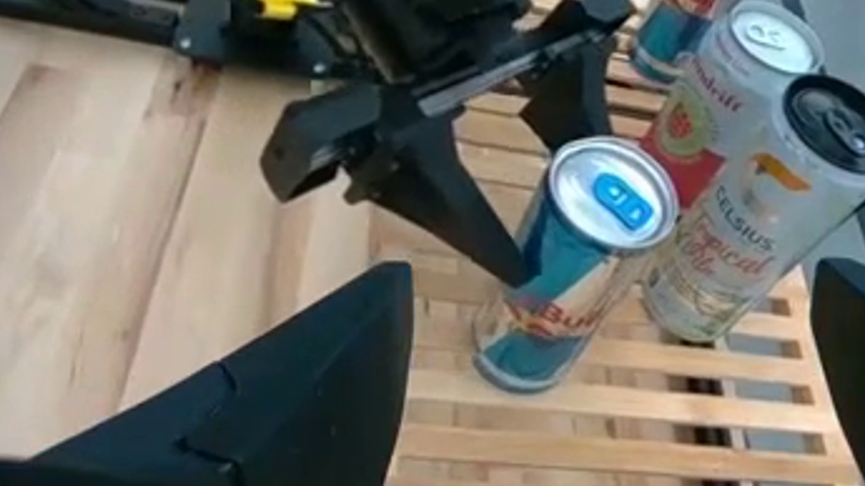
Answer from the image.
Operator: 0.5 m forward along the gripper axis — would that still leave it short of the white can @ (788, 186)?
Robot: No.
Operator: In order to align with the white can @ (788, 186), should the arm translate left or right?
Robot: Right.
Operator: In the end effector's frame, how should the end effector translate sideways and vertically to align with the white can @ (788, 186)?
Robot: Right: 0.092 m, down: 0.079 m.
